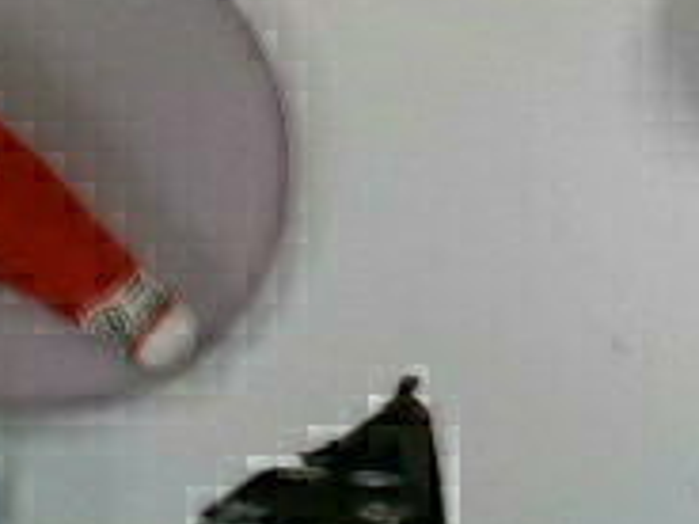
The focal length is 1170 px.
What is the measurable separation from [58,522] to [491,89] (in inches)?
11.82

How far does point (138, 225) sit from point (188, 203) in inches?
1.02

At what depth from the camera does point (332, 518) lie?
119mm

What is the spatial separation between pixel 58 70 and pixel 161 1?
0.195ft

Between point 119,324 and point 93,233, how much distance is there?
4.3 cm

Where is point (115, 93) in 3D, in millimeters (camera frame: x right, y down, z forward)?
(-113, -82, 566)

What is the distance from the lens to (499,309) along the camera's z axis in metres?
0.58

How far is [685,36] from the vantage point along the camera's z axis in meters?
0.57

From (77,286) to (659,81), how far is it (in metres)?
0.29

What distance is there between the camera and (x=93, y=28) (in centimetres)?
56.5

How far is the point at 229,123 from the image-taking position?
22.28 inches

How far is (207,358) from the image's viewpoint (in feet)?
1.89

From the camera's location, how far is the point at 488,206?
1.894ft

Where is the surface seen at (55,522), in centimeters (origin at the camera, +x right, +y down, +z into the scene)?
(-14.3, 12.7, 58.0)

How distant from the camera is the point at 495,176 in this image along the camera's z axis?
0.58 m

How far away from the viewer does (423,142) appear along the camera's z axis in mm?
577

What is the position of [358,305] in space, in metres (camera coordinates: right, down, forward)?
(0.005, 0.021, 0.577)

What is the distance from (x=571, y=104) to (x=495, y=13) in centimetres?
5.9
